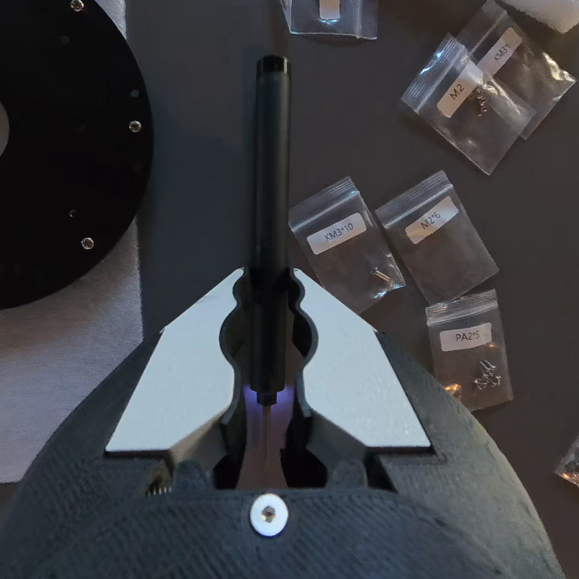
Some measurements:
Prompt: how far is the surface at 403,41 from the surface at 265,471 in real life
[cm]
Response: 23.0

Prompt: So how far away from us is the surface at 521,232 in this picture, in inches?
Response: 6.8

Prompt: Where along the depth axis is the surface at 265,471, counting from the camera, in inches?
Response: 6.0

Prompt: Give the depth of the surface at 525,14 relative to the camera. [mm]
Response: 176

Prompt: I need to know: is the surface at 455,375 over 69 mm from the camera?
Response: Yes.

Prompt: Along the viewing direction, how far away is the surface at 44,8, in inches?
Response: 5.3

